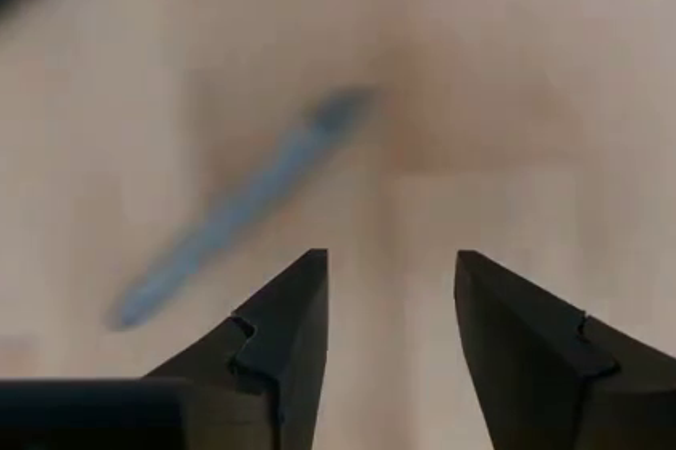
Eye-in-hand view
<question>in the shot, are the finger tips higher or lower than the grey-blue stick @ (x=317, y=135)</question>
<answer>lower</answer>
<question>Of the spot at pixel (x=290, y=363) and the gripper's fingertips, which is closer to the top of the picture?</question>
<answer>the gripper's fingertips</answer>
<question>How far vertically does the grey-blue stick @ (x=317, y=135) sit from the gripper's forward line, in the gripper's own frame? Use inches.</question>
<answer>up: 0.9</answer>
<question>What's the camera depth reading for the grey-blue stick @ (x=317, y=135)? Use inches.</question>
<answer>4.8</answer>
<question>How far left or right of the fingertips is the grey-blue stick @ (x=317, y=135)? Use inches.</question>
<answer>left: 0.7</answer>
